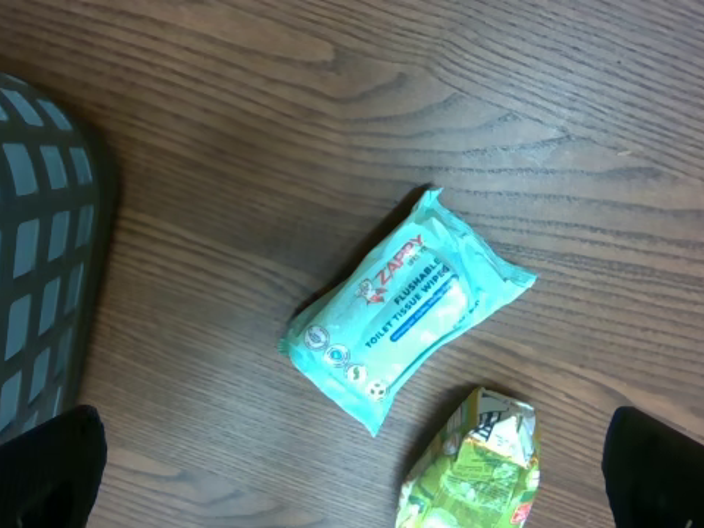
[request] Quick one: depth of the surface at (43, 79)? (Unit: cm)
[reply] 26.1 cm
[request] Which is the more faraway one, the surface at (553, 420) or the surface at (301, 47)?
[reply] the surface at (553, 420)
[request] What's the depth of the surface at (260, 140) in this frame? (Unit: cm)
[reply] 26.3 cm
[request] Any idea how far the surface at (260, 140) is from the surface at (553, 420)? (Unit: cm)
[reply] 24.4 cm
[request] I want to know how far the surface at (301, 47) is from the surface at (297, 179). (Unit: cm)
[reply] 6.9 cm
[request] depth from camera for the surface at (63, 304)
(Unit: cm)
[reply] 22.9 cm
